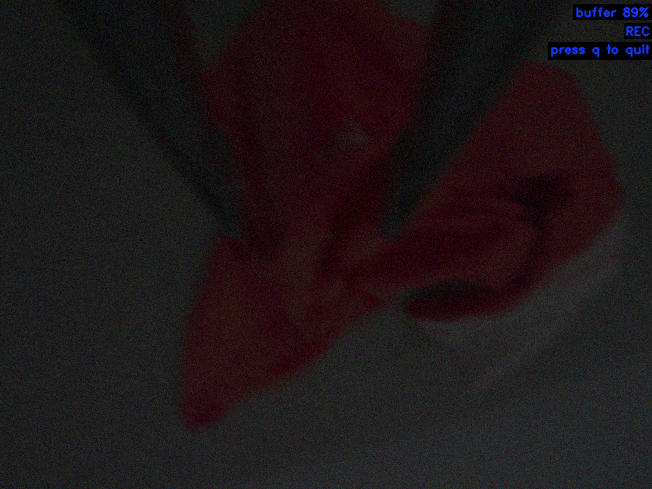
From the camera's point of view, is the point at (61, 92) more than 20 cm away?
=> No.
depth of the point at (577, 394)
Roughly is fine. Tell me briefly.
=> Somewhere near 68 cm.
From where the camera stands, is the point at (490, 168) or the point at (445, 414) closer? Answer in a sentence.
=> That's the point at (490, 168).
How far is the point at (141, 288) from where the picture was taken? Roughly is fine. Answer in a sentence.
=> Its depth is about 17 cm.
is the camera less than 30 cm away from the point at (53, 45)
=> Yes.
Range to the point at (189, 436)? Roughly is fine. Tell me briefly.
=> Looks like 25 cm.
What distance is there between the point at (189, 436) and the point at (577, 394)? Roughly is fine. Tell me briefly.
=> About 78 cm.
